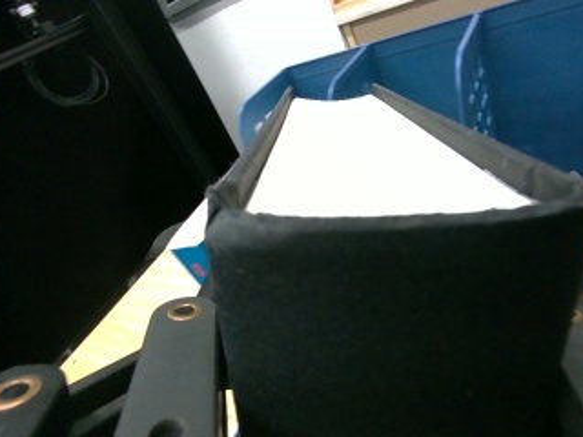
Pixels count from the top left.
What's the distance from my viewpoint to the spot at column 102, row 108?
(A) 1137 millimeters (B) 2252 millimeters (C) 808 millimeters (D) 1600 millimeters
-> D
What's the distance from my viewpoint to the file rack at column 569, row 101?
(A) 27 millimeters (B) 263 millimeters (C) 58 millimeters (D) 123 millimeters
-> B
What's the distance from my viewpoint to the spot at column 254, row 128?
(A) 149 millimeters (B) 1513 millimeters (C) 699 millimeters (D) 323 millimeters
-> D
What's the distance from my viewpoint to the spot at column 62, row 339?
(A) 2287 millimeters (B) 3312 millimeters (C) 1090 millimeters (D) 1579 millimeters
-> D
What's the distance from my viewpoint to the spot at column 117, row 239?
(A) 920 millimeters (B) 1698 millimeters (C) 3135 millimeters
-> B
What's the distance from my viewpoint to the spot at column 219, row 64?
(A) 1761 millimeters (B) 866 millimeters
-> A
